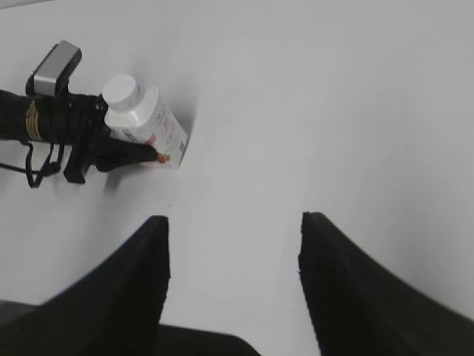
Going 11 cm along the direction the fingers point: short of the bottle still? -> Yes
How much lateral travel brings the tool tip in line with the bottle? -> Left: 10.0 cm
